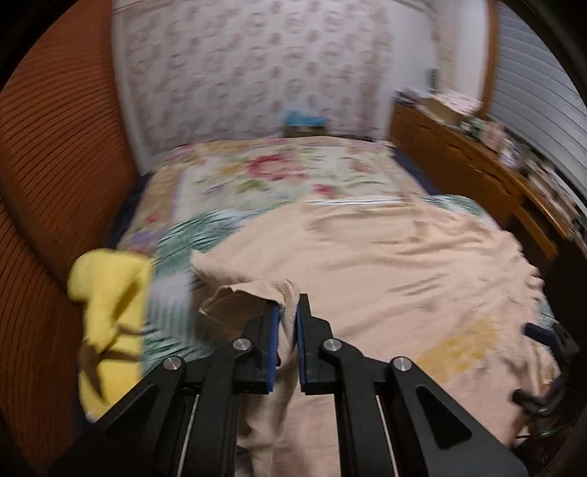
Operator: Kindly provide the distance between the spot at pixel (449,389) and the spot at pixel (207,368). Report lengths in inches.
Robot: They're about 9.7 inches apart.
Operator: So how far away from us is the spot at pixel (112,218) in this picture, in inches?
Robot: 28.3 inches or so.
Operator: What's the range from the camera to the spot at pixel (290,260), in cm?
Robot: Around 26.9 centimeters.
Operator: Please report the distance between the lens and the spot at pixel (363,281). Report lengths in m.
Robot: It's 0.254 meters away.
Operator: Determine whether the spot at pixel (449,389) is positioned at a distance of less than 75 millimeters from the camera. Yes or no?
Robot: no
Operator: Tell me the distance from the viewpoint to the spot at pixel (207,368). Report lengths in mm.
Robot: 63 millimeters or so.
